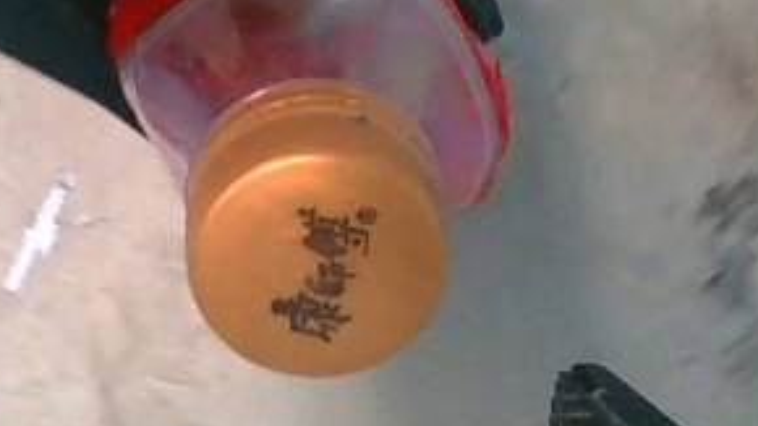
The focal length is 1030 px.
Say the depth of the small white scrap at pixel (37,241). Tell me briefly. Approximately 29.7 cm.
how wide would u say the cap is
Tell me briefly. About 2.7 cm.
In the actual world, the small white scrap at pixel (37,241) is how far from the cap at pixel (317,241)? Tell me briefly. It's about 20.2 cm.
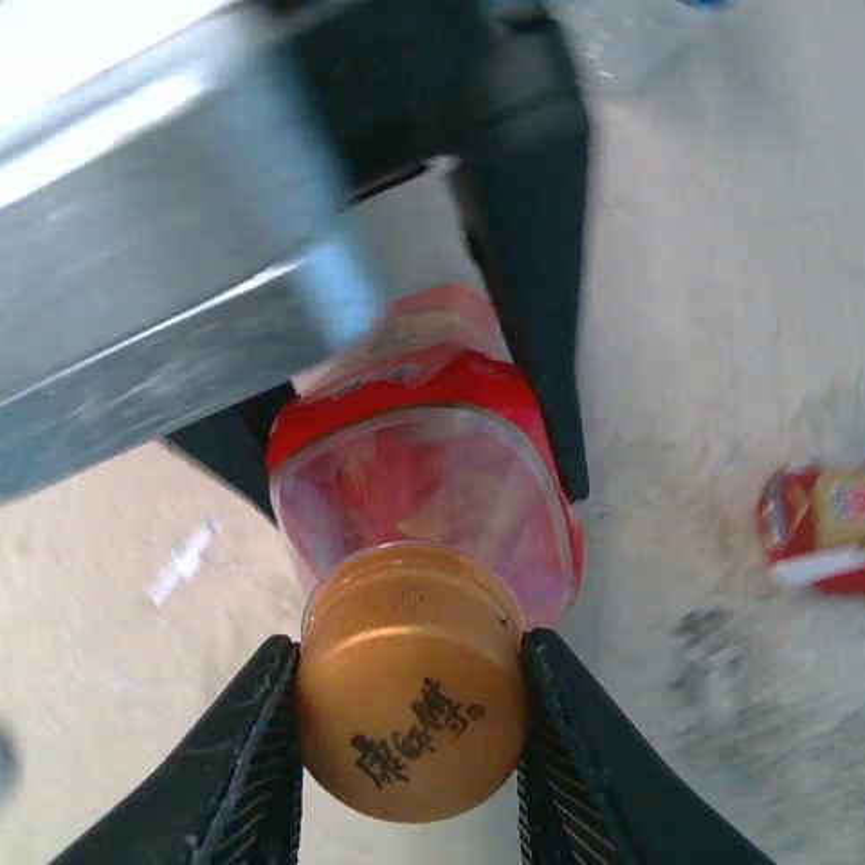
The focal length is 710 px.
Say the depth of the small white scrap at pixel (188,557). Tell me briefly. Approximately 26.5 cm.
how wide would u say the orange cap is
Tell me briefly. About 2.7 cm.
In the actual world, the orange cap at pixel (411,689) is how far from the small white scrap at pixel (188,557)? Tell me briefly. It's about 20.1 cm.
